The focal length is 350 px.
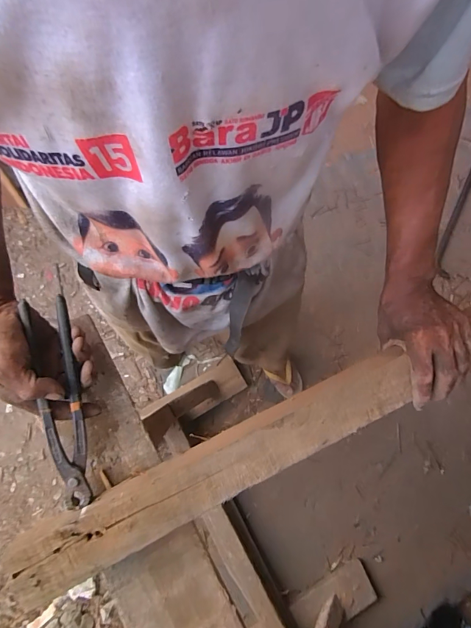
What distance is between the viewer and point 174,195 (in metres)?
0.236

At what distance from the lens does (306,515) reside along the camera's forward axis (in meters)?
1.123

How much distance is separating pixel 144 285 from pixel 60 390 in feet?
0.461

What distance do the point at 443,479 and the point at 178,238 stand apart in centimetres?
126.6

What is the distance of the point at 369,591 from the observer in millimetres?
1050

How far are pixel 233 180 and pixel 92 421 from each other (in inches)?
12.75

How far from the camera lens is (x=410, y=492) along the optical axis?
1150 mm

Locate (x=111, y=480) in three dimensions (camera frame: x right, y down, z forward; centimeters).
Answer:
(-14.1, 18.7, 40.4)

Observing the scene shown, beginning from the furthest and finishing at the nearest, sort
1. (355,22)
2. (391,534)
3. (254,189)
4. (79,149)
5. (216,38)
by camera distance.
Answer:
1. (391,534)
2. (254,189)
3. (79,149)
4. (355,22)
5. (216,38)

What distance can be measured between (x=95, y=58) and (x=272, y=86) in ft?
0.299

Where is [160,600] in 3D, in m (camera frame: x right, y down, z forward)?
(-0.079, 0.297, 0.380)

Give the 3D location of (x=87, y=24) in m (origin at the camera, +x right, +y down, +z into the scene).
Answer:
(-0.064, -0.125, 0.146)

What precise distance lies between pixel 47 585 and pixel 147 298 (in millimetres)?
294

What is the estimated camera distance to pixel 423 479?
1165 millimetres

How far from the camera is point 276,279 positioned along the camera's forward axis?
0.495 m

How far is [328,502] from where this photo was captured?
113.5 centimetres

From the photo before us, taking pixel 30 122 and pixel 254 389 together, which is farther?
pixel 254 389

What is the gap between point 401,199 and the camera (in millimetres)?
412

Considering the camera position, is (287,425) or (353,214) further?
(353,214)

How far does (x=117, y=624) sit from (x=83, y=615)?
0.100 metres

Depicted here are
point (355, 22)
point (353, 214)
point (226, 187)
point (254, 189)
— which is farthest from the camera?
point (353, 214)

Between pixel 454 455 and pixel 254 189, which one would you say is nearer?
pixel 254 189

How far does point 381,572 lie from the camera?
3.566ft
